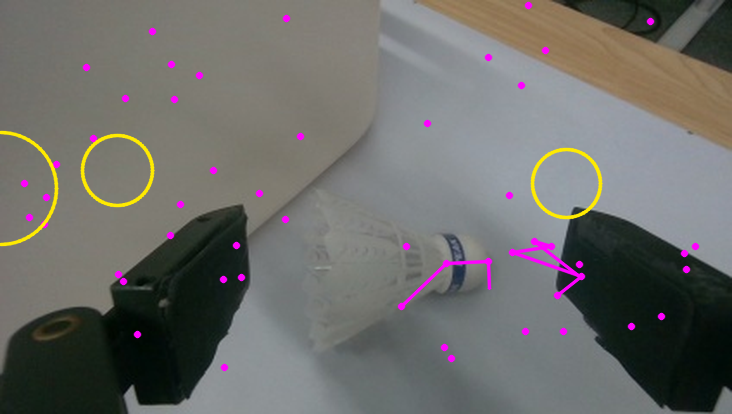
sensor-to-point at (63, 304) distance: 11.3 cm
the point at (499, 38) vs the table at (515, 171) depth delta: 8.5 cm
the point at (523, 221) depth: 19.1 cm
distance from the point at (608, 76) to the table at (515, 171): 13.2 cm
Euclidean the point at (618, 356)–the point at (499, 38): 27.6 cm
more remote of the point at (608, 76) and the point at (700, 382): The point at (608, 76)
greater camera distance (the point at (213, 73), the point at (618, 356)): The point at (213, 73)
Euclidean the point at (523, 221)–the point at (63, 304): 19.1 cm
